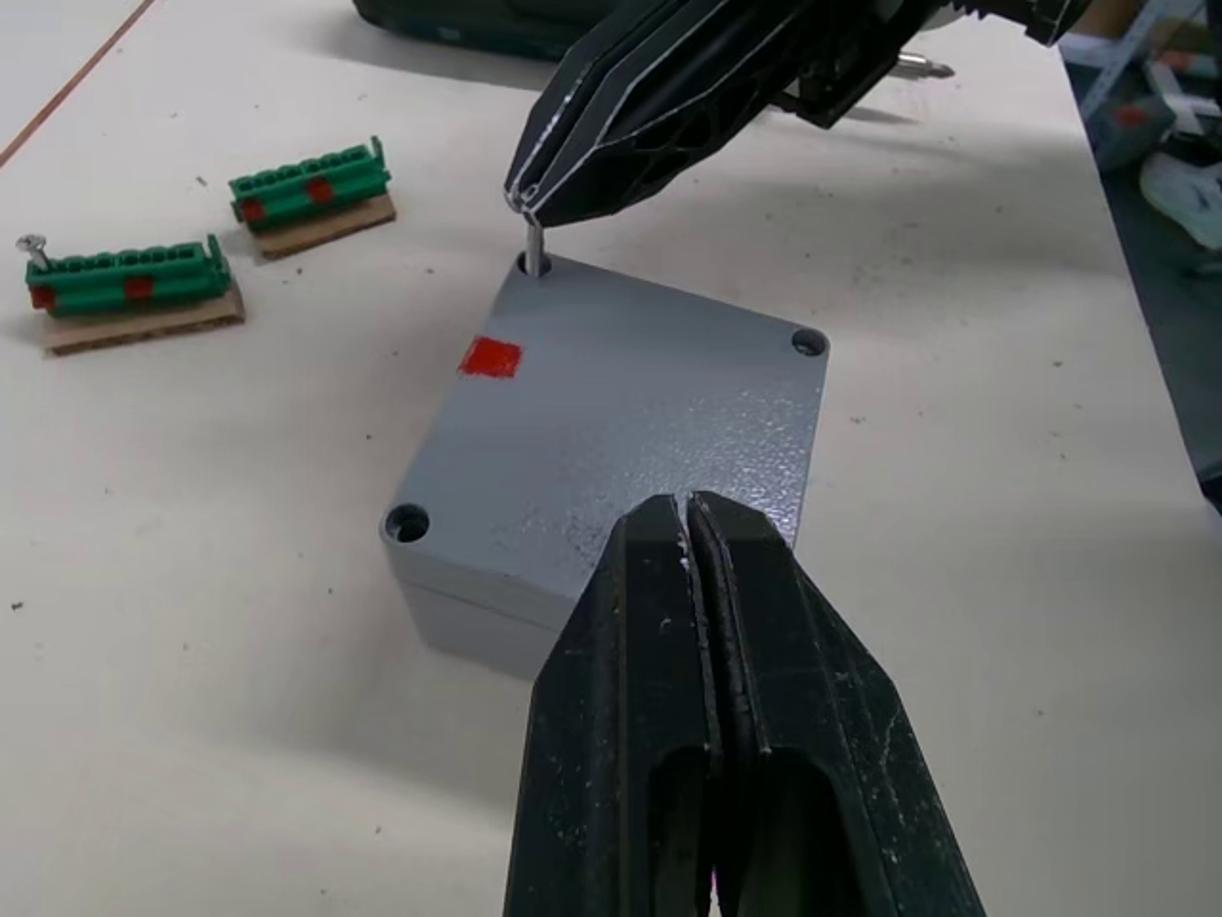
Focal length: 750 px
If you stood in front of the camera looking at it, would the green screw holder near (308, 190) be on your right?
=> yes
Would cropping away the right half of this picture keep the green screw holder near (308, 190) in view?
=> yes
